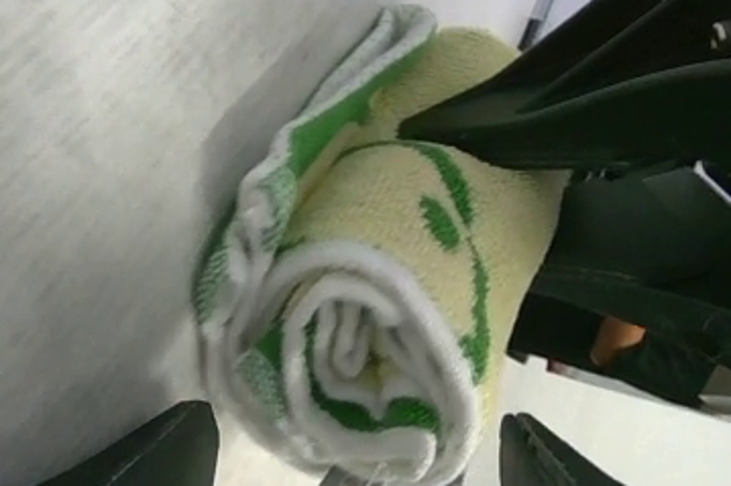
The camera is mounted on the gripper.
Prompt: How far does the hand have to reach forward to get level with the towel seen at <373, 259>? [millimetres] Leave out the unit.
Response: 18

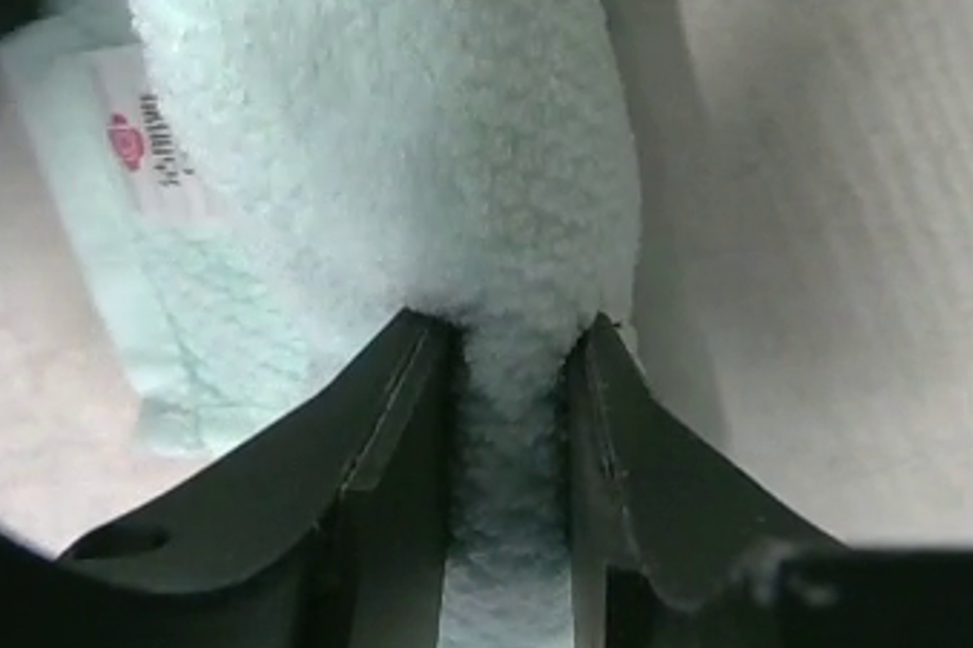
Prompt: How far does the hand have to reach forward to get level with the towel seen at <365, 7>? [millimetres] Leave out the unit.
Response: 23

